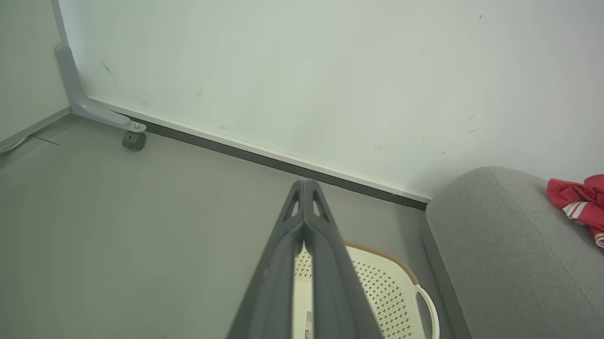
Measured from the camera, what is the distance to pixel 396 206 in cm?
82.7

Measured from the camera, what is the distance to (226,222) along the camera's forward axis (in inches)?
22.91

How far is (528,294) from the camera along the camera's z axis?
37.8 centimetres

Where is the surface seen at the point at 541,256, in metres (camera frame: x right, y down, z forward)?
(0.430, 0.143, 0.391)

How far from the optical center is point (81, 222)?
1.524ft

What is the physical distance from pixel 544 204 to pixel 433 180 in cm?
31.7

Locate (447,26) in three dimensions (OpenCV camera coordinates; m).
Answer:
(0.320, -0.344, 0.493)

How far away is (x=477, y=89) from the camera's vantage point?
22.52 inches

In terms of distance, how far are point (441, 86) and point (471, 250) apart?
1.346 ft

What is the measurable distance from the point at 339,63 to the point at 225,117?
13.96 inches

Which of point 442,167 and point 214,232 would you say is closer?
point 214,232

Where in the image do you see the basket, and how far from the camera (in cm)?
[377, 282], 52.0 cm

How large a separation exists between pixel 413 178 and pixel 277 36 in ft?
1.954

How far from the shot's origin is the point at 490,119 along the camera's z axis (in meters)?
0.618

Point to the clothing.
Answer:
[578,203]

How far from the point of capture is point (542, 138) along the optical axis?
25.13 inches

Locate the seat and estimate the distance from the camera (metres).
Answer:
(509,254), 0.430 metres

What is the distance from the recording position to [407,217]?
80.8 cm

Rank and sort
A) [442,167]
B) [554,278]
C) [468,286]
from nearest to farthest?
[554,278], [468,286], [442,167]

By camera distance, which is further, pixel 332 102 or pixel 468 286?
pixel 332 102
